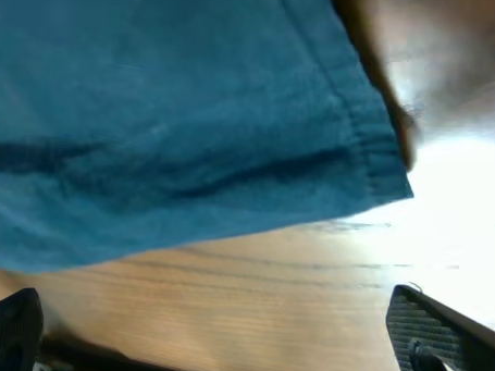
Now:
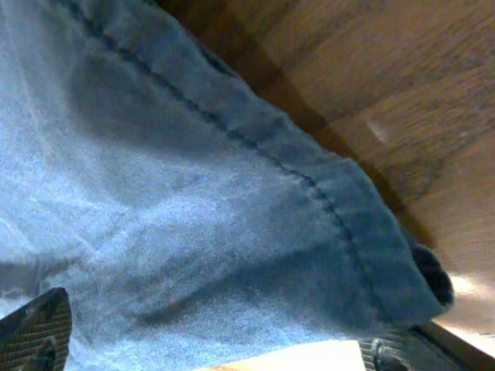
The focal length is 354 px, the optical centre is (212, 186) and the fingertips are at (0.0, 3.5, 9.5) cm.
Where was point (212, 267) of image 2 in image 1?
[248, 158]
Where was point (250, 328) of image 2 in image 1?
[278, 199]
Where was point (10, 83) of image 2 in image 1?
out of view
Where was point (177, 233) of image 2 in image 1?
[219, 130]
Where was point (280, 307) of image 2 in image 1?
[305, 186]
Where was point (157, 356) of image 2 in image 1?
[183, 222]
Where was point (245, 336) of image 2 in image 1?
[272, 206]
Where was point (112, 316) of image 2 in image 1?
[143, 191]
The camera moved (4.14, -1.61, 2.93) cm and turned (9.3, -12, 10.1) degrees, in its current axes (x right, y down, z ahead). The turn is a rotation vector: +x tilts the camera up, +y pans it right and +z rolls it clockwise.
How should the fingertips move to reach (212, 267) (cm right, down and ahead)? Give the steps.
Same point in image 1: (248, 158)
Lens distortion: small
Without the rotation = (248, 158) rotated by (-9.3, 12, -10.1) degrees = (325, 203)
Parallax in x = 325 - 212 = 113 px
Pixels from centre = 325 - 212 = 113 px
Depth = (focal length * move right - pixels from centre * move ahead) / parallax = (354 * 4.14 - 113 * 2.93) / 113 = (1465.56 - 331.09) / 113 = 1134.47 / 113 = 10.0 cm
Right of the camera = (x - centre x) * depth / focal length = (212 - 212) * 10.0 / 354 = 0.0 cm
Down from the camera = (y - centre y) * depth / focal length = (267 - 186) * 10.0 / 354 = 2.3 cm
Offset = (right, down, depth) - fingertips = (0.0, 2.3, 10.0) - (0.0, 3.5, 9.5) = (0.0, -1.2, 0.5) cm
Between the fingers? maybe
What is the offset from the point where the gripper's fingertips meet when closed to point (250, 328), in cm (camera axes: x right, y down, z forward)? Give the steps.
Same point in image 1: (278, 199)
Lens distortion: small
Without the rotation = (278, 199) rotated by (-9.3, 12, -10.1) degrees = (367, 240)
Parallax in x = 367 - 250 = 117 px
Pixels from centre = 367 - 212 = 155 px
Depth = (focal length * move right - pixels from centre * move ahead) / parallax = (354 * 4.14 - 155 * 2.93) / 117 = (1465.56 - 454.15) / 117 = 1011.41 / 117 = 8.6 cm
Right of the camera = (x - centre x) * depth / focal length = (250 - 212) * 8.6 / 354 = 0.9 cm
Down from the camera = (y - centre y) * depth / focal length = (328 - 186) * 8.6 / 354 = 3.4 cm
Offset = (right, down, depth) - fingertips = (0.9, 3.4, 8.6) - (0.0, 3.5, 9.5) = (0.9, -0.1, -0.9) cm
Between the fingers? yes
